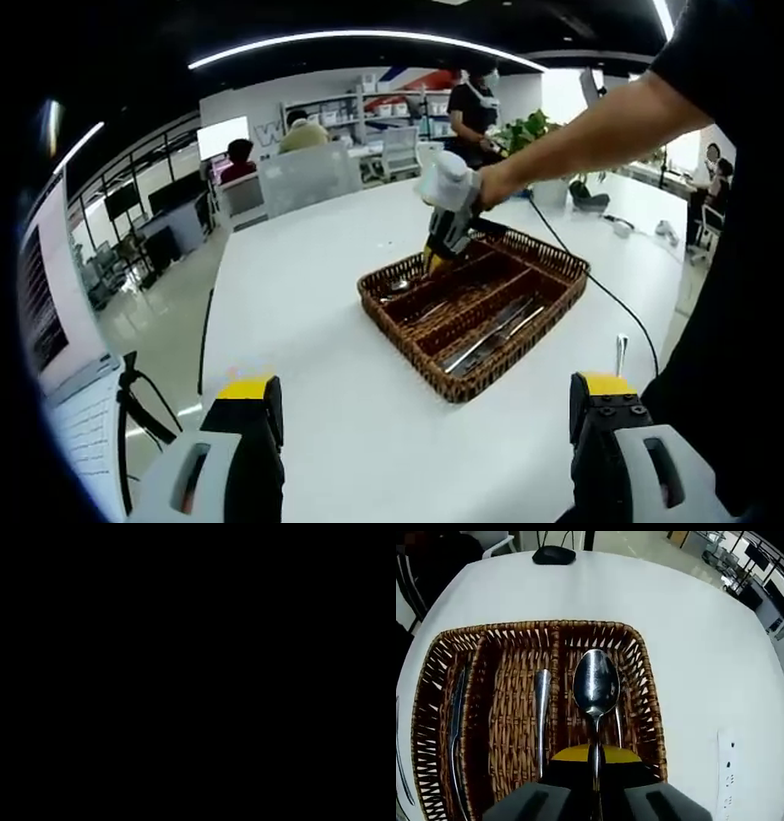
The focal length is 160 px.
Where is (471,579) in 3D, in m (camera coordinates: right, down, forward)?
(-0.289, -0.235, 0.257)

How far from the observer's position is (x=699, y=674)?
201 millimetres

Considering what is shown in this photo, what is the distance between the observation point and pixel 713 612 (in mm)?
289

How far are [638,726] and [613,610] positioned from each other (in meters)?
0.173

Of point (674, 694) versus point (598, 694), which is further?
point (674, 694)

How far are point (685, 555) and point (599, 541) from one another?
259.8cm

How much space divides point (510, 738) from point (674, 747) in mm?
180

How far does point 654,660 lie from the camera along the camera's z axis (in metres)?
0.201

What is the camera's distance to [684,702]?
0.589ft

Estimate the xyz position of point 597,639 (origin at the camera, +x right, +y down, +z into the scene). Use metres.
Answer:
(0.008, -0.040, 0.169)

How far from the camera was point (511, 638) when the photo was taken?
15.8 centimetres

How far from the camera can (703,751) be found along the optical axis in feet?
0.501

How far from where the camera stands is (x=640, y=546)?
8.087 feet

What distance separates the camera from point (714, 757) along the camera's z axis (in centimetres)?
14.9

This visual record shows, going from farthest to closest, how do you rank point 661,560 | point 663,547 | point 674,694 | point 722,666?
point 663,547, point 661,560, point 722,666, point 674,694

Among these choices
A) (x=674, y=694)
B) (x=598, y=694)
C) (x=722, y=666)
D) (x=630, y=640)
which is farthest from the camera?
(x=722, y=666)

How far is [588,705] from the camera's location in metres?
0.134

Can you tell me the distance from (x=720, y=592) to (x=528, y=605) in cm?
60.9

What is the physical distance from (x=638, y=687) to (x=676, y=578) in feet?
1.230

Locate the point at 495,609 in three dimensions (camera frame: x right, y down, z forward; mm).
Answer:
(-155, -110, 215)

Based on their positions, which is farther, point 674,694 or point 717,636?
point 717,636

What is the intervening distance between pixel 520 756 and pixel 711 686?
0.883 ft

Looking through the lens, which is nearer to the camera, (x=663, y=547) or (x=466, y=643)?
(x=466, y=643)
